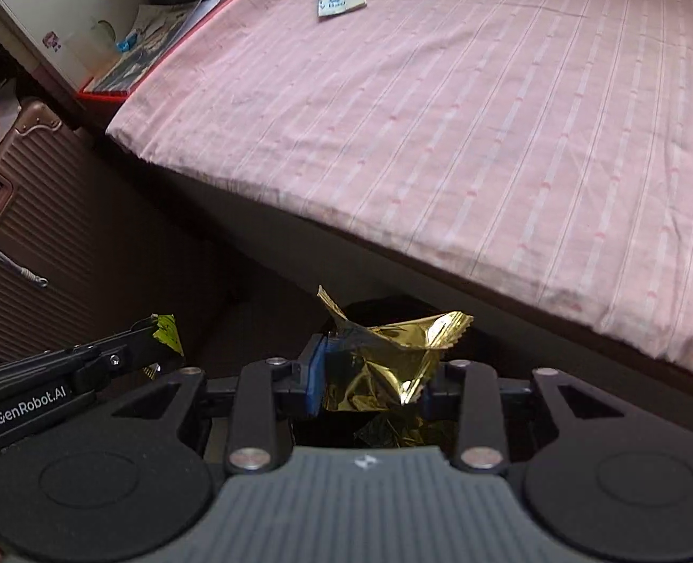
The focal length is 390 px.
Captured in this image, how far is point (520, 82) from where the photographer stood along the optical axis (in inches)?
10.41

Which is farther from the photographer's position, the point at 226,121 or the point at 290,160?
the point at 226,121

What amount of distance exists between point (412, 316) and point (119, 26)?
2.357ft

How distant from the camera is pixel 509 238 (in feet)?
0.724

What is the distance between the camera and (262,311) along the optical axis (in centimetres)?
105.2

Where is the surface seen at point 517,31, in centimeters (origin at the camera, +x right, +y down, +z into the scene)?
(15.7, -23.0, 28.9)

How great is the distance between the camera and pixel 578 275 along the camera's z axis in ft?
0.643

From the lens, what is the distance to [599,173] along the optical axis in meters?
0.214

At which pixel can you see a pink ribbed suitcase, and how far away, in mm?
(25, 228), 533 mm

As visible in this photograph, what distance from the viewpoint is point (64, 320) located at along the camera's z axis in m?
0.658

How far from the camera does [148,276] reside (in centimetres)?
81.2

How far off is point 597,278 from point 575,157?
0.089 meters

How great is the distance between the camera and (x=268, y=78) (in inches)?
14.92

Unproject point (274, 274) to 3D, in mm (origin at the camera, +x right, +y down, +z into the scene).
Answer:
(-199, -19, 1088)

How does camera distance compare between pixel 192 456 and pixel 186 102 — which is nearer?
pixel 192 456

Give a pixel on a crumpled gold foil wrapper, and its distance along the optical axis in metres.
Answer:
[392, 362], 0.120 metres

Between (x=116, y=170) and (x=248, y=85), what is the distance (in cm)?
43.9

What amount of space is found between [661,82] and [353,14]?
0.340 m

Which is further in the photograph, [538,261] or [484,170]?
[484,170]
